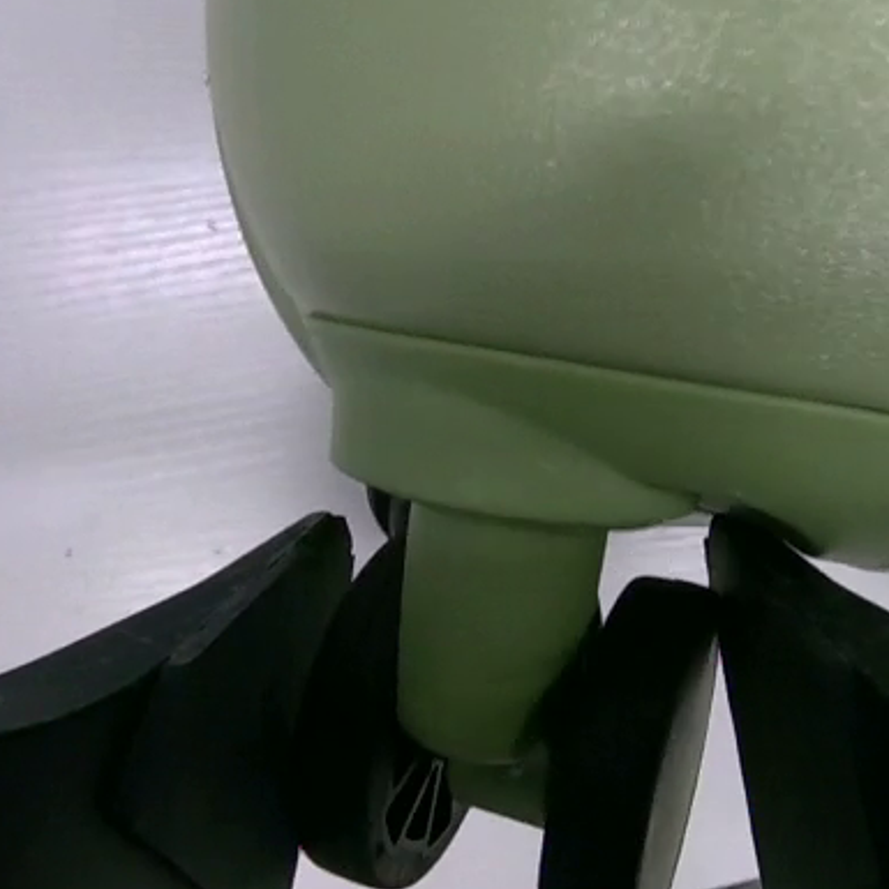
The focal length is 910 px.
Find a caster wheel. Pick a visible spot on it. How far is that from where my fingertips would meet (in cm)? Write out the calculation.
Where the fingertips would meet: pixel (532, 518), depth: about 14.9 cm
Caster wheel: pixel (379, 816), depth: about 11.9 cm
Forward = object depth - fingertip depth = 11.9 - 14.9 = -3.0 cm
Right of the fingertips: about -1.9 cm
Down from the fingertips: about 3.6 cm
Straight-line distance = sqrt(forward^2 + right^2 + down^2) = sqrt((-3.0)^2 + (-1.9)^2 + 3.6^2) = 5.1 cm
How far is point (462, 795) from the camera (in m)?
0.13
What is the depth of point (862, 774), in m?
0.07
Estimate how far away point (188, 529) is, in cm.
28.8
